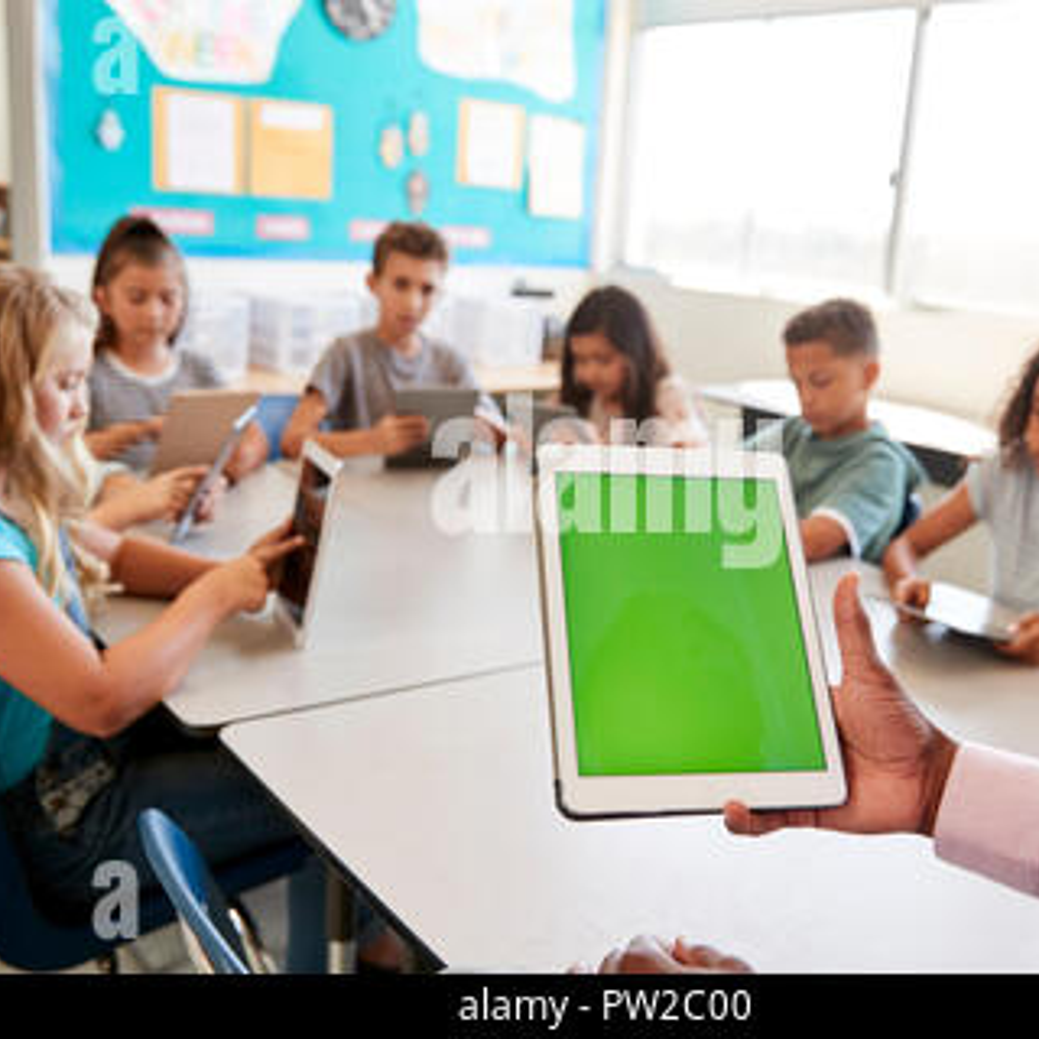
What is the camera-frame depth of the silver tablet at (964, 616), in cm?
183.9
